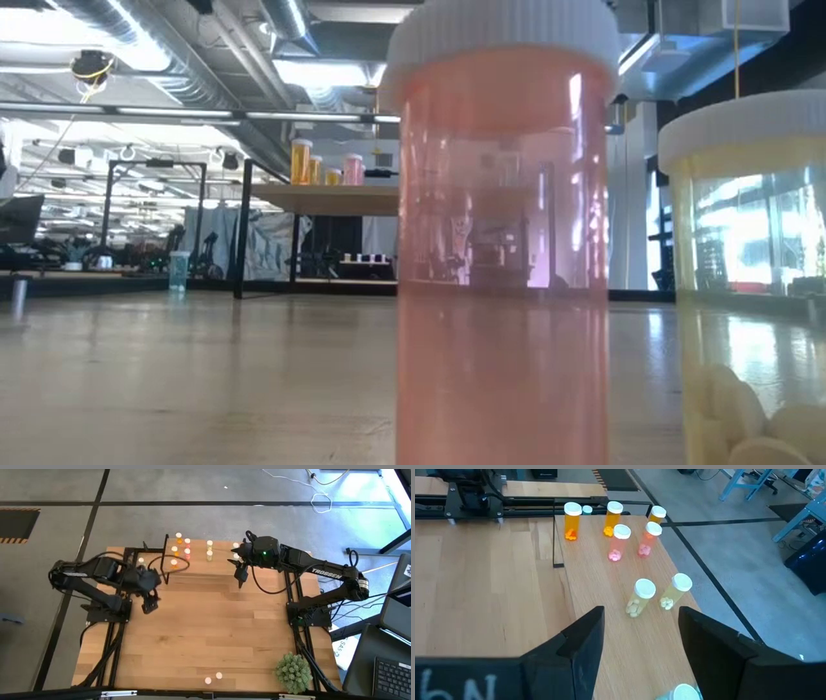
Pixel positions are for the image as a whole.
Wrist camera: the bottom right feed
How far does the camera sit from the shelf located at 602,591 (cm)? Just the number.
31.3
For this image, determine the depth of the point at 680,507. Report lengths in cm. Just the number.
262.0
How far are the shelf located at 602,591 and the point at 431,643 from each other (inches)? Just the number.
12.1
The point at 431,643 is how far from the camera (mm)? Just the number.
346
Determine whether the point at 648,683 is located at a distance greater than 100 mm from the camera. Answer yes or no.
yes
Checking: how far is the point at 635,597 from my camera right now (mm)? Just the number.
262
